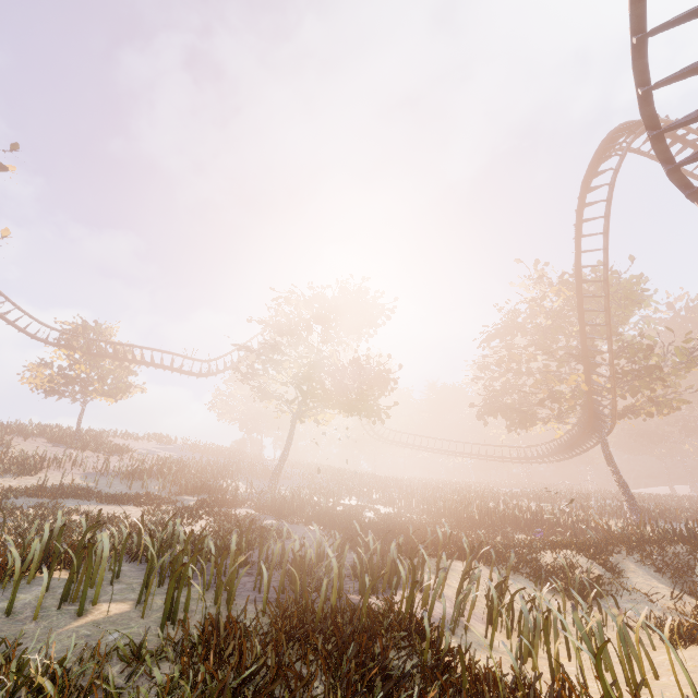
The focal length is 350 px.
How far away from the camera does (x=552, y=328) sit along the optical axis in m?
25.0

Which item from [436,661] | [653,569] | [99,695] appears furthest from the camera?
[653,569]

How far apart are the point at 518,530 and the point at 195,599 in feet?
60.9

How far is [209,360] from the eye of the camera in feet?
111

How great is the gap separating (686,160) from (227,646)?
40.5 feet

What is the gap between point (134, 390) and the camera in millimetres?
36688

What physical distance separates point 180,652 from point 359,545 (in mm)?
5976

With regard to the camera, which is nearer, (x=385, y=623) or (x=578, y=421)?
(x=385, y=623)

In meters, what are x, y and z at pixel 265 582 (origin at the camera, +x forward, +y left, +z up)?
(5.58, 1.33, -3.74)

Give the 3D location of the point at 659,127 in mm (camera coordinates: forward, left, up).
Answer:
(7859, -6987, 4998)

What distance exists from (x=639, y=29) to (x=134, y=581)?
48.4 feet

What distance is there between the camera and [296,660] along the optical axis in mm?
4016

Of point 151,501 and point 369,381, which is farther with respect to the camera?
point 369,381

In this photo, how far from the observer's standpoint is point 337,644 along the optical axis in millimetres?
4332

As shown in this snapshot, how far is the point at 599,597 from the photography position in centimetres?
927

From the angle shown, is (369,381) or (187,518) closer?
(187,518)

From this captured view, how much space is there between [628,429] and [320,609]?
7261 centimetres

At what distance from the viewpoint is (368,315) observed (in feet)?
83.4

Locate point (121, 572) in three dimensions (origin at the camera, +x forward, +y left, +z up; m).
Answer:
(7.39, 4.82, -4.73)

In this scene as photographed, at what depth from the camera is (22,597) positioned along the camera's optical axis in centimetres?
571

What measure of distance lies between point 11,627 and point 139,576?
8.75 ft

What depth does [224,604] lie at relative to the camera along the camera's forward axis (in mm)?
5828

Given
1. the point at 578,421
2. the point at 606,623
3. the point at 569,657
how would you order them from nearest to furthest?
the point at 569,657 < the point at 606,623 < the point at 578,421
